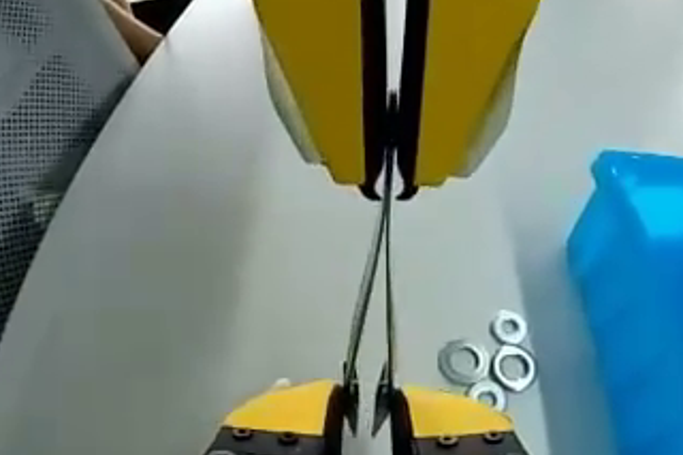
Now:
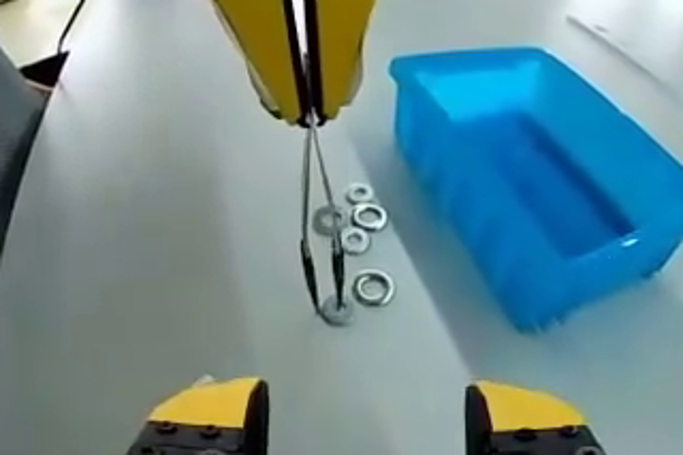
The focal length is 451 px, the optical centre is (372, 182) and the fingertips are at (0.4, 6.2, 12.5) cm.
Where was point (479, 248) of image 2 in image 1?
[633, 454]
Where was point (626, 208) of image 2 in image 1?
out of view
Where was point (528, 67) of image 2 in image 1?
out of view
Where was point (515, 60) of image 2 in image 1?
out of view
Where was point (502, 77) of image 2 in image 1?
out of view
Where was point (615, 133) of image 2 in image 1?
out of view
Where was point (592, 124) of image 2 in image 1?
out of view
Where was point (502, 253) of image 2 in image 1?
out of view
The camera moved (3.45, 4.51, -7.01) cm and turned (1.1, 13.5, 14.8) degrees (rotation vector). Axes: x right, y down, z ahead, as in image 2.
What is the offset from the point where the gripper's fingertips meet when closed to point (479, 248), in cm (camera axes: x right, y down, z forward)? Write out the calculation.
Match in image 1: (633, 454)
Lens distortion: too large to triangulate
Depth by eye: about 20.6 cm
Right of the camera = (x - centre x) * depth / focal length = (479 - 372) * 20.6 / 451 = 4.9 cm
Down from the camera = (y - centre y) * depth / focal length = (248 - 182) * 20.6 / 451 = 3.0 cm
Offset = (right, down, depth) - fingertips = (4.9, 3.0, 20.6) - (0.4, 6.2, 12.5) = (4.5, -3.2, 8.1) cm
If I closed now, would that point be between the fingertips? no
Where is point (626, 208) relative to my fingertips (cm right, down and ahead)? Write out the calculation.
Match in image 1: out of view, so can't triangulate
Depth by eye: about 23.8 cm
Right of the camera: about 15.1 cm
Down from the camera: about 1.5 cm
Offset = (right, down, depth) - fingertips = (15.1, 1.5, 23.8) - (0.4, 6.2, 12.5) = (14.7, -4.7, 11.3) cm
If I closed now, would that point be between the fingertips? no
